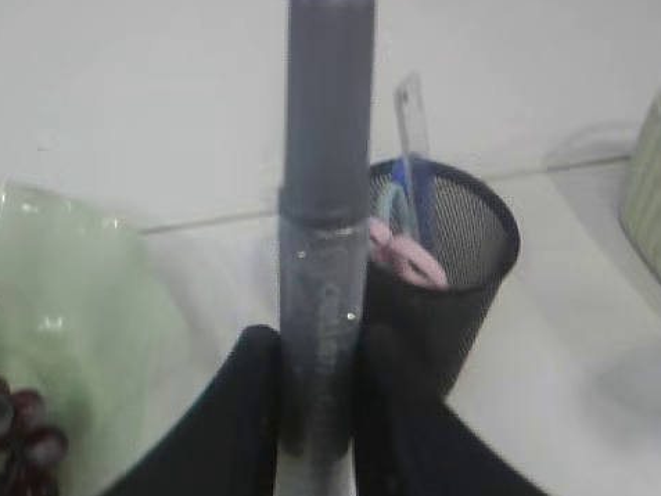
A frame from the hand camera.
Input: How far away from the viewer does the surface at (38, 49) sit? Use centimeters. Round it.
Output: 52 centimeters
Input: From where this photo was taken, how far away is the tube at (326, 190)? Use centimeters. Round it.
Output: 10 centimeters
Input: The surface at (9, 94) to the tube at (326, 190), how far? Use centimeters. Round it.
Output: 46 centimeters
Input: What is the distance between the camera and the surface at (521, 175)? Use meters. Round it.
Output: 0.49 meters
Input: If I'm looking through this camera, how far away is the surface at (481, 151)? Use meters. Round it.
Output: 0.51 meters
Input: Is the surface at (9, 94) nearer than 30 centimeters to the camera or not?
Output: No
